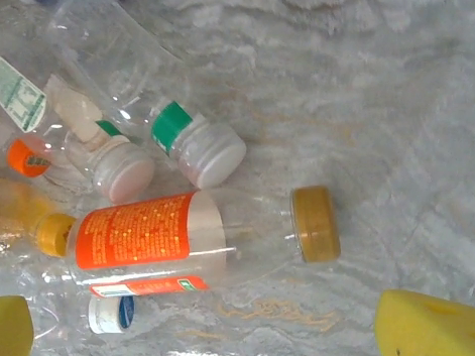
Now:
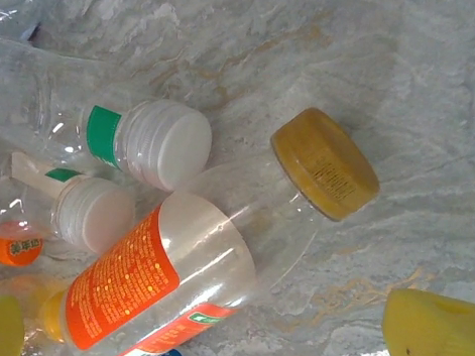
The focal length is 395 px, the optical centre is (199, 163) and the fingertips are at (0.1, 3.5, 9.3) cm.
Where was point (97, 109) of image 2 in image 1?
[175, 105]
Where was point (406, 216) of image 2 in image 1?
[343, 277]
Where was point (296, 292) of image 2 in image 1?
[245, 292]
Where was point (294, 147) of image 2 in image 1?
[306, 208]
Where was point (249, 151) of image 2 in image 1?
[262, 185]
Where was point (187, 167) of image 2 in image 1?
[216, 177]
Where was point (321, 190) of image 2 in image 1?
[309, 241]
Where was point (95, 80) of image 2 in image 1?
[180, 81]
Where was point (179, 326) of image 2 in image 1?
[166, 283]
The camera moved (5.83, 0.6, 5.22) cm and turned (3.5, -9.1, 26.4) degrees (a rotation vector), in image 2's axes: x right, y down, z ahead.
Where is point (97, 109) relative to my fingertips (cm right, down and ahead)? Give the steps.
In image 1: (175, 105)
Lens distortion: small
Corrected for the turn = (175, 105) rotated by (-3.5, 9.1, -26.4) degrees = (218, 131)
Parallax in x = 218 - 97 = 121 px
Pixels from centre = 218 - 199 = 19 px
Depth = (focal length * move right - pixels from centre * move ahead) / parallax = (395 * 5.83 - 19 * 5.22) / 121 = (2302.85 - 99.18) / 121 = 2203.67 / 121 = 18.2 cm
Right of the camera = (x - centre x) * depth / focal length = (97 - 199) * 18.2 / 395 = -4.7 cm
Down from the camera = (y - centre y) * depth / focal length = (109 - 163) * 18.2 / 395 = -2.5 cm
Offset = (right, down, depth) - fingertips = (-4.7, -2.5, 18.2) - (0.1, 3.5, 9.3) = (-4.8, -6.0, 8.9) cm
Between the fingers? no
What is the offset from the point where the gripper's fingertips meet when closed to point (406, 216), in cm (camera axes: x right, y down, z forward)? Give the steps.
In image 1: (343, 277)
Lens distortion: small
Corrected for the turn = (343, 277) rotated by (-3.5, 9.1, -26.4) degrees = (466, 214)
Parallax in x = 466 - 406 = 60 px
Pixels from centre = 466 - 199 = 267 px
Depth = (focal length * move right - pixels from centre * move ahead) / parallax = (395 * 5.83 - 267 * 5.22) / 60 = (2302.85 - 1393.74) / 60 = 909.11 / 60 = 15.2 cm
Right of the camera = (x - centre x) * depth / focal length = (406 - 199) * 15.2 / 395 = 8.0 cm
Down from the camera = (y - centre y) * depth / focal length = (216 - 163) * 15.2 / 395 = 2.0 cm
Offset = (right, down, depth) - fingertips = (8.0, 2.0, 15.2) - (0.1, 3.5, 9.3) = (7.9, -1.5, 5.9) cm
Between the fingers? no
